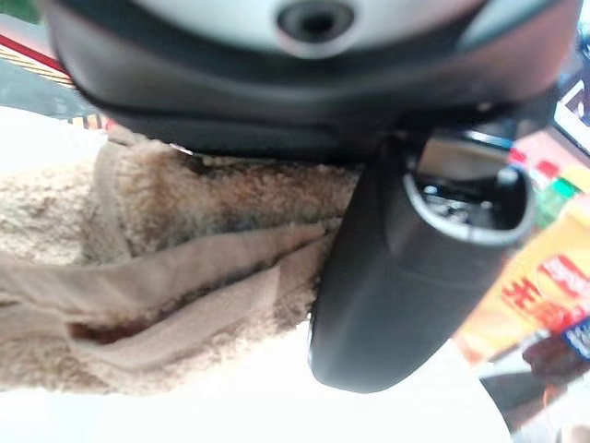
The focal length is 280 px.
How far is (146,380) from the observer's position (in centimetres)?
7.9

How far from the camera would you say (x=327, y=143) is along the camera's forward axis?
69 millimetres

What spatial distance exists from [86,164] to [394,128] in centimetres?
8.4

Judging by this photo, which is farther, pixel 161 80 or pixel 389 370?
pixel 389 370

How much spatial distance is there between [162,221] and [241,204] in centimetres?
2.1

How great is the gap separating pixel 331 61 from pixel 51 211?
0.268 ft

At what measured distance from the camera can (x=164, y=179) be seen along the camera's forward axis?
75 mm

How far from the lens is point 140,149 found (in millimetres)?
76

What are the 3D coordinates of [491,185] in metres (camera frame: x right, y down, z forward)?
(0.036, -0.009, 0.055)

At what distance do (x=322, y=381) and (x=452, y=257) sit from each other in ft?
0.177

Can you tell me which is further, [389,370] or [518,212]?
[389,370]

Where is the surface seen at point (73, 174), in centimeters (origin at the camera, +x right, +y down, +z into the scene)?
(-6.6, -1.6, 7.8)

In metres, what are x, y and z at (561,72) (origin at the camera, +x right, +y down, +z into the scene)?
(0.056, -0.035, 0.060)

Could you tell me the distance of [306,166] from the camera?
0.080 metres

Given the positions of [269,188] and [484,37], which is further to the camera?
[269,188]

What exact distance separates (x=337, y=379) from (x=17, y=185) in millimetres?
105

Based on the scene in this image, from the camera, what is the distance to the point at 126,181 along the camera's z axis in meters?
0.073

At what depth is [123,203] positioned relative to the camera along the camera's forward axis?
0.072 meters

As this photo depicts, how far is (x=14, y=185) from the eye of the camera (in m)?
0.078

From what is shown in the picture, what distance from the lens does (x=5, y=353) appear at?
0.074 meters

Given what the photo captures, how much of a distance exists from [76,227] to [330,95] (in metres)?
0.073
